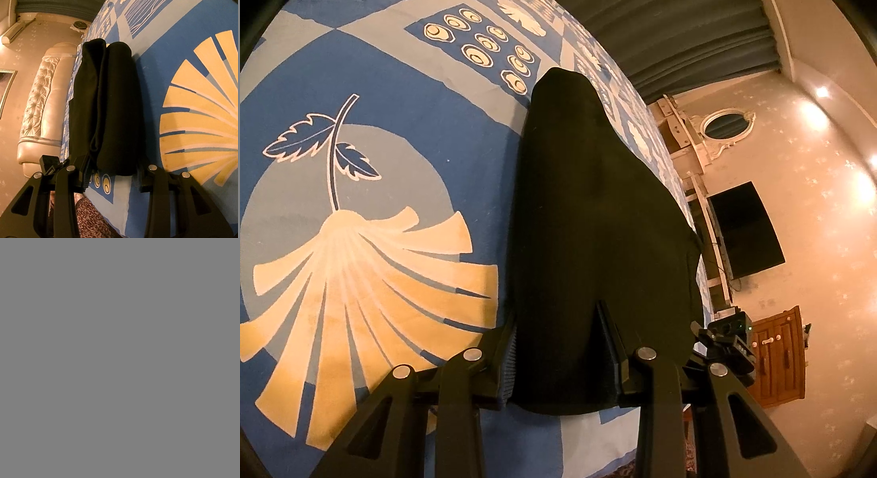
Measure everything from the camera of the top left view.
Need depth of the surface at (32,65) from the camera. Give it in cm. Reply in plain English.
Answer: Seen from the camera, the surface at (32,65) lies at a depth of 131.6 cm.
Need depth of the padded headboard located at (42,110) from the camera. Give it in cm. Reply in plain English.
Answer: Seen from the camera, the padded headboard located at (42,110) lies at a depth of 107.7 cm.
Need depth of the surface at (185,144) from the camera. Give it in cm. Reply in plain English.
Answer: Seen from the camera, the surface at (185,144) lies at a depth of 7.1 cm.
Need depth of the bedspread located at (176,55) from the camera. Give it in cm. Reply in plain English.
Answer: Seen from the camera, the bedspread located at (176,55) lies at a depth of 8.3 cm.
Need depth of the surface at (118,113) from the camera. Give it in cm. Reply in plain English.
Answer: Seen from the camera, the surface at (118,113) lies at a depth of 9.0 cm.
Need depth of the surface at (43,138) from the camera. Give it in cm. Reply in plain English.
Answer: Seen from the camera, the surface at (43,138) lies at a depth of 97.3 cm.
